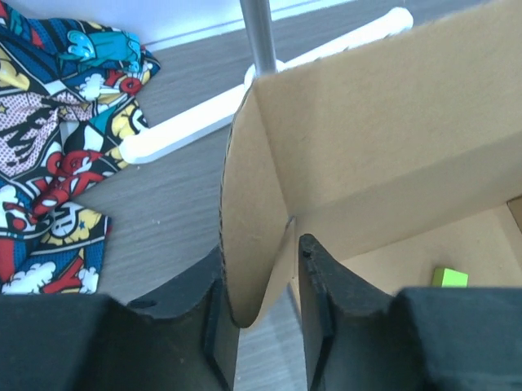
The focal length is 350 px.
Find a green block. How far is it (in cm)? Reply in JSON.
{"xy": [448, 277], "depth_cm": 35.1}
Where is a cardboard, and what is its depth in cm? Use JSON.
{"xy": [419, 129], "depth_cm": 13.1}
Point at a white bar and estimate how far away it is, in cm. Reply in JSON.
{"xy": [148, 146], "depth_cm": 40.0}
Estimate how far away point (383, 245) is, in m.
0.375
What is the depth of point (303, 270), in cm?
11.6
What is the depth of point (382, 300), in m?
0.077
